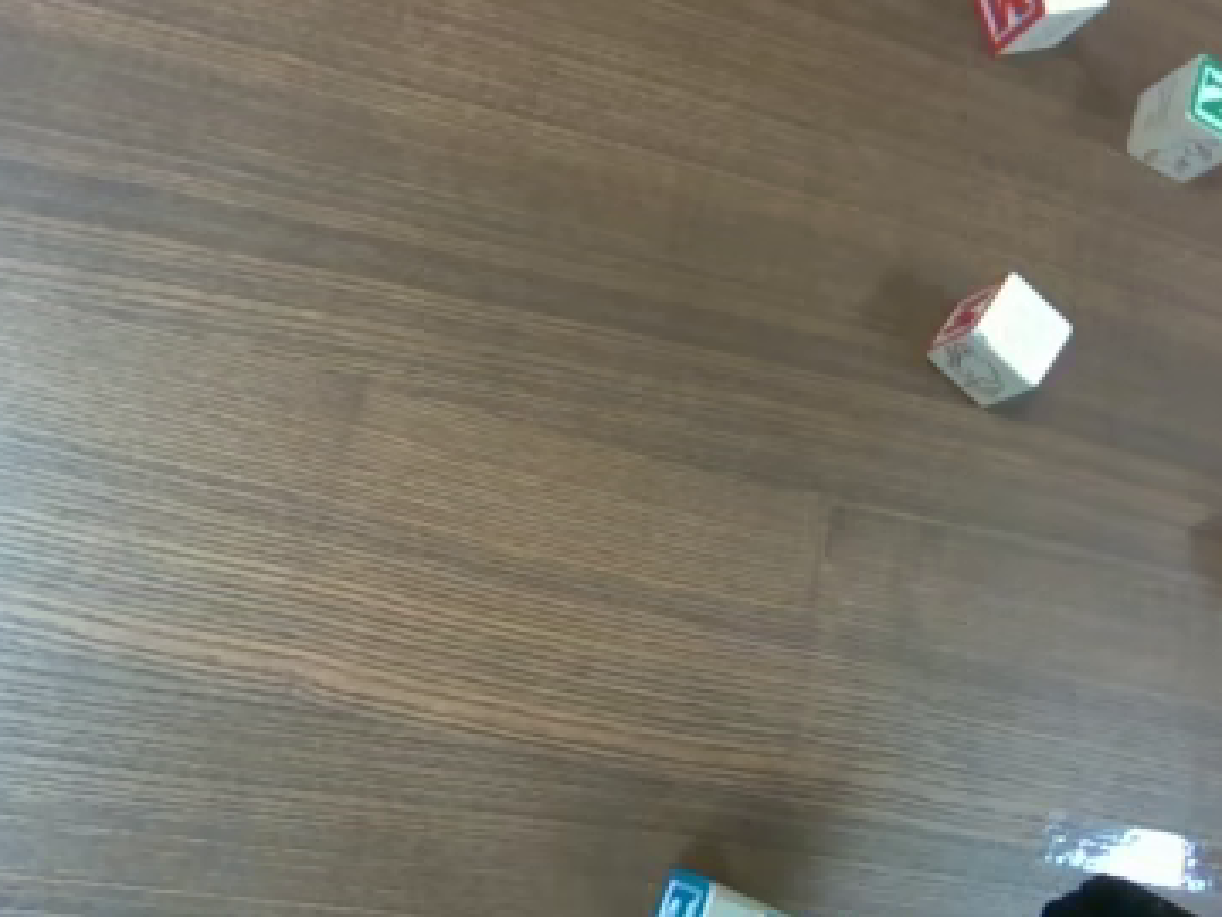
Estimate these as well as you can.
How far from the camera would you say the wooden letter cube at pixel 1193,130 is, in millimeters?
About 416 millimeters.
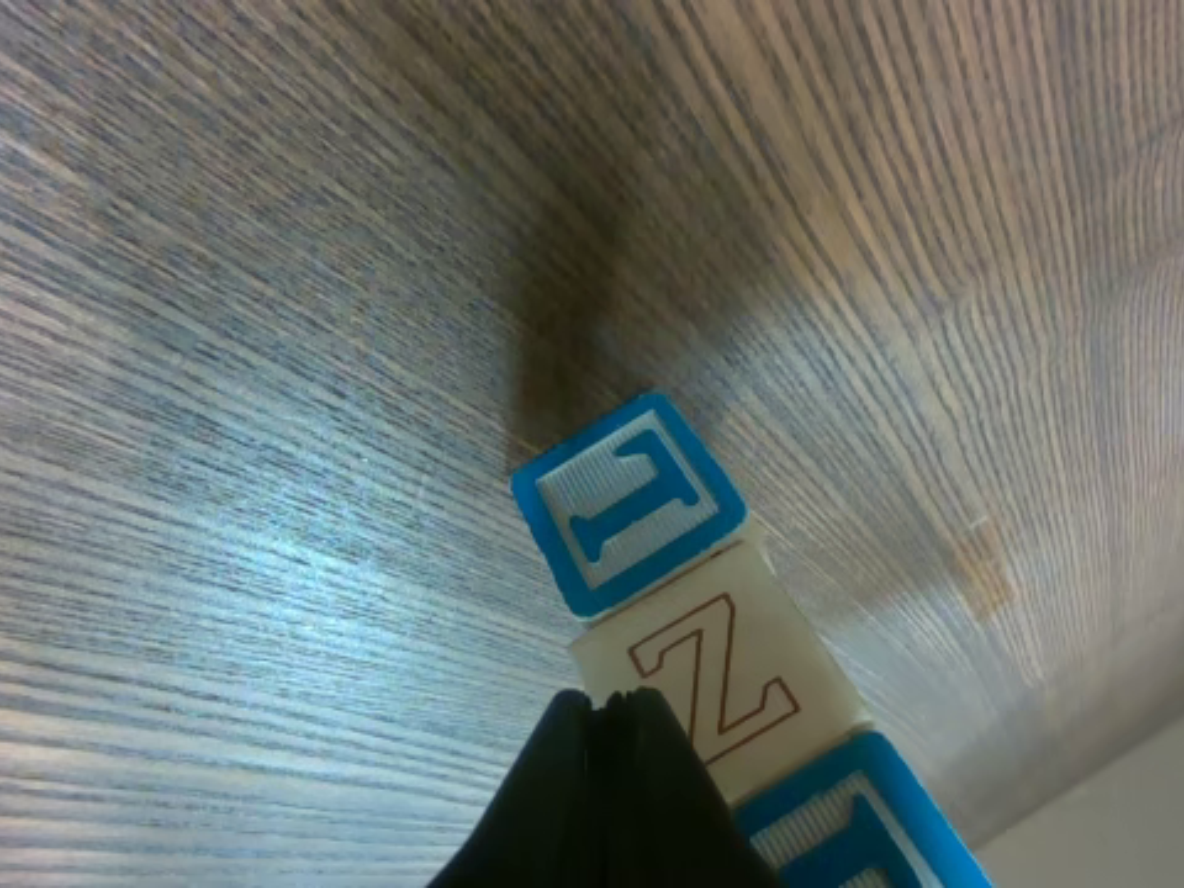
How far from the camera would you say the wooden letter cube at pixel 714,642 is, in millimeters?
About 107 millimeters.
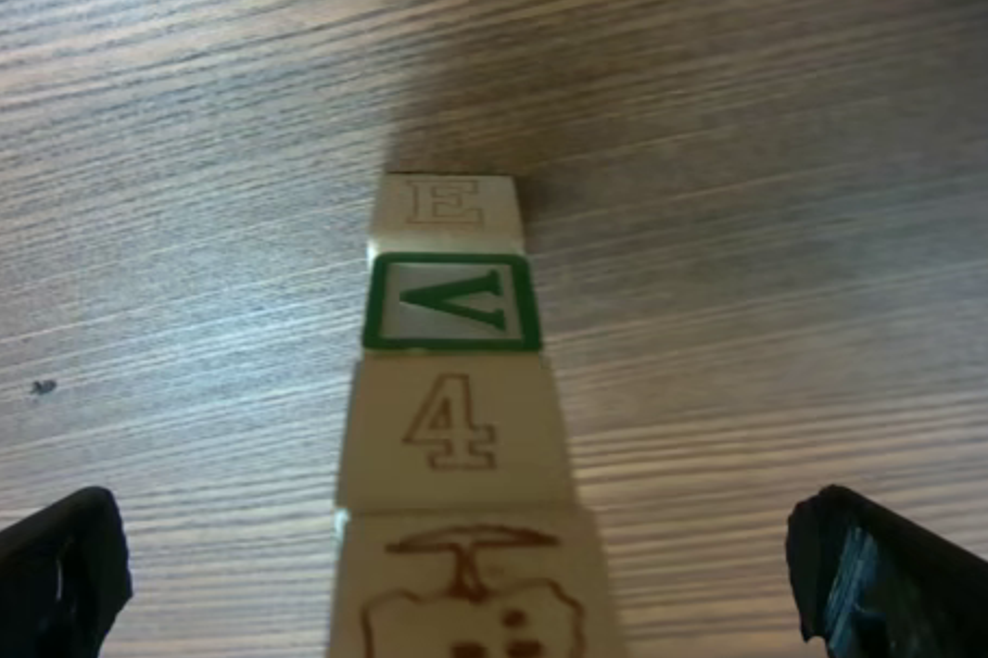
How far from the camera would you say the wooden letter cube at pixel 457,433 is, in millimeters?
About 96 millimeters.
